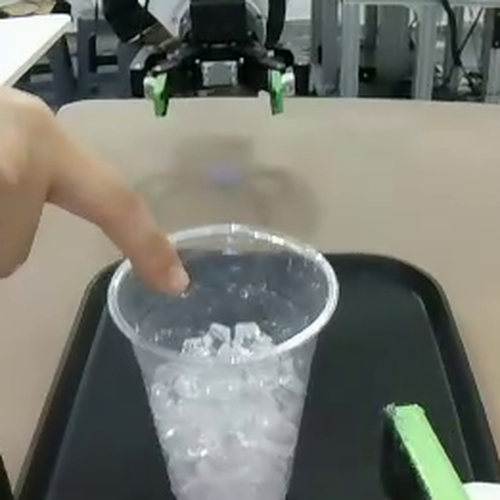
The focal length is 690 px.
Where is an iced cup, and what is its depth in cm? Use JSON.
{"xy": [234, 433], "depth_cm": 27.9}
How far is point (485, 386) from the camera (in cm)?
42.9
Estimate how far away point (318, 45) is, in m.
2.905
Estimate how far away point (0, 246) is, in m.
0.252
